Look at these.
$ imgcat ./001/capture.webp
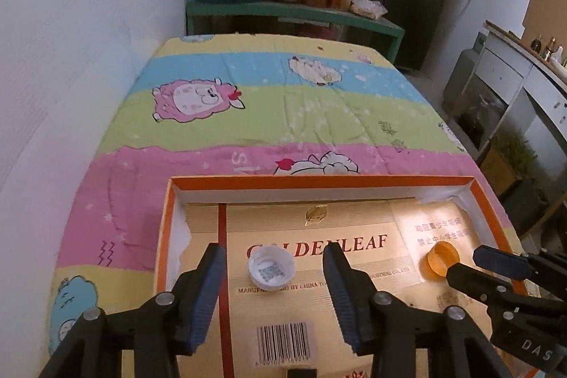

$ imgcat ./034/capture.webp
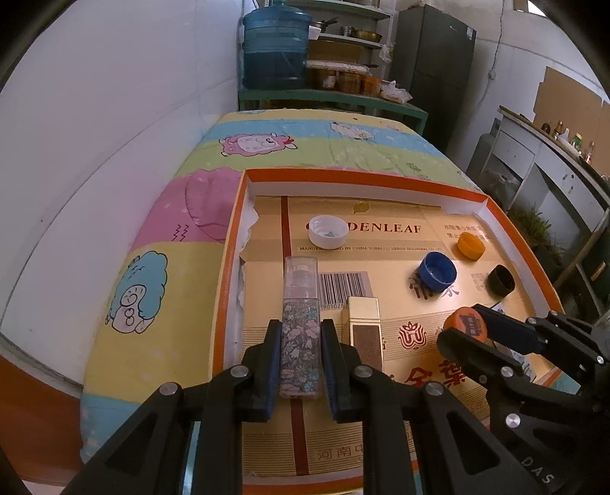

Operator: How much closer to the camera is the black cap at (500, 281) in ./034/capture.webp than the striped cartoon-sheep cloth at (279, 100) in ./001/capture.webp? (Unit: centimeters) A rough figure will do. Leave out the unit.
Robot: 16
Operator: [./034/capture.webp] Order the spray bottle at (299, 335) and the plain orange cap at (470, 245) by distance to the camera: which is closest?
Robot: spray bottle
